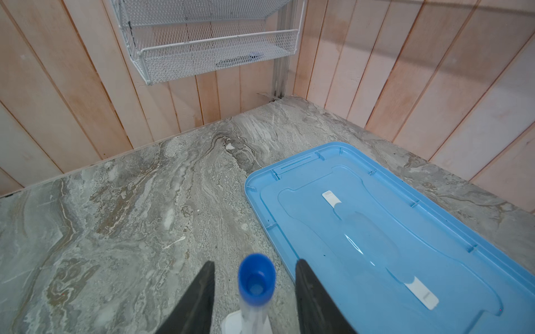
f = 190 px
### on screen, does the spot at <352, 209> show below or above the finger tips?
The spot at <352, 209> appears above the finger tips in the shot.

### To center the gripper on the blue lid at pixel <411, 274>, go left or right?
Confirmed: right.

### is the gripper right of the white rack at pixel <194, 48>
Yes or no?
Yes.

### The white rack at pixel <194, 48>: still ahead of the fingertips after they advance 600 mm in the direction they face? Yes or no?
No.

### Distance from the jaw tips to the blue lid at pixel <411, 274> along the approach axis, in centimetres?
8.0 cm.

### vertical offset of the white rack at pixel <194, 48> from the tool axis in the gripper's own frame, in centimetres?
It's 10.8 cm up in the gripper's frame.

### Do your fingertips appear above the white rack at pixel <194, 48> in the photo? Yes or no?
No.

